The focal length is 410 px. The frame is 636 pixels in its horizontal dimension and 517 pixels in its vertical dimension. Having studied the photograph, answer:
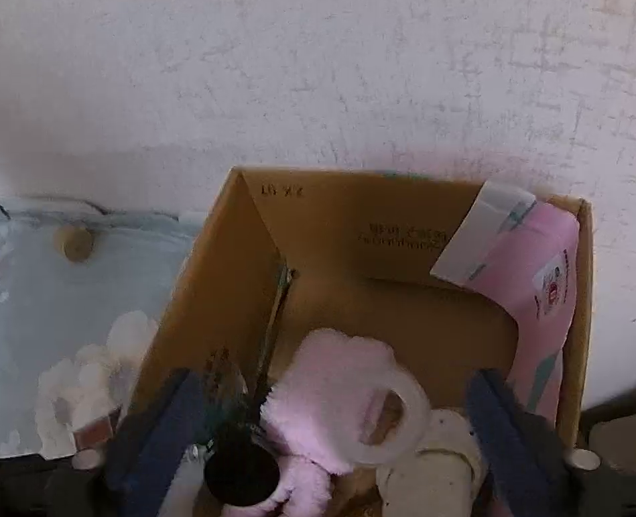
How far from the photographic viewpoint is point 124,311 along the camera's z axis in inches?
12.49

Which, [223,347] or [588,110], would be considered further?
[223,347]

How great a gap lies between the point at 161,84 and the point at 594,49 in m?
0.190

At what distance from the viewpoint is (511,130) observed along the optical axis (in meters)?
0.143

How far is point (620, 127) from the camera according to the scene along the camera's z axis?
0.396 ft

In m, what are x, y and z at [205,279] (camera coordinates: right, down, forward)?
(-0.055, 0.010, 0.197)

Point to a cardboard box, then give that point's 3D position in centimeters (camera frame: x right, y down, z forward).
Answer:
(332,239), at (0.8, -1.1, 23.7)

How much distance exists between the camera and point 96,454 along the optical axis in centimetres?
7.2

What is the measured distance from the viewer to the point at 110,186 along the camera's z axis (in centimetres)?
31.0

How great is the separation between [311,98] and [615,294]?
208 millimetres

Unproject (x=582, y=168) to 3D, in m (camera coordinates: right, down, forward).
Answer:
(0.110, -0.038, 0.144)

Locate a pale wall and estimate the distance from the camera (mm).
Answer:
[332,11], 123 mm

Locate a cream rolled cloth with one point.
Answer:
(433,493)

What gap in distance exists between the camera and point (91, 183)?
1.033 ft

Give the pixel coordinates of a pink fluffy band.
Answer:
(332, 399)

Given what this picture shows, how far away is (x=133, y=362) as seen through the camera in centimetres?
29.1

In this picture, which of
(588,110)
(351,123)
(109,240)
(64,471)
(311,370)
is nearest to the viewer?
(64,471)

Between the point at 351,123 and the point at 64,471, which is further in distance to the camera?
the point at 351,123

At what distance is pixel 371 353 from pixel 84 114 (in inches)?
9.18

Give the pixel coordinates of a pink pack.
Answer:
(547, 292)

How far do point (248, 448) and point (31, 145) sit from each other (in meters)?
0.297

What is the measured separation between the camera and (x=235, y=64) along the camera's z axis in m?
0.158
